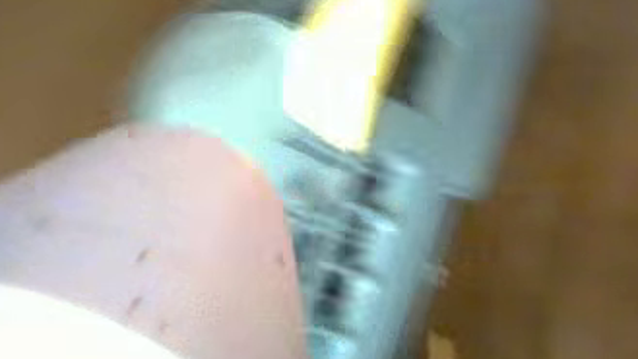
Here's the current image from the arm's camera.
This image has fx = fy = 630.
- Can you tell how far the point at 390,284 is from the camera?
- around 40.3 cm
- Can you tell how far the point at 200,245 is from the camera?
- around 8.9 cm
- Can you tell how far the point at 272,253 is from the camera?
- around 11.1 cm
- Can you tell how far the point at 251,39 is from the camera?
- around 51.1 cm
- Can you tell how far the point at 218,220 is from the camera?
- around 10.0 cm
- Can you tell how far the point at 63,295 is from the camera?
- around 6.4 cm
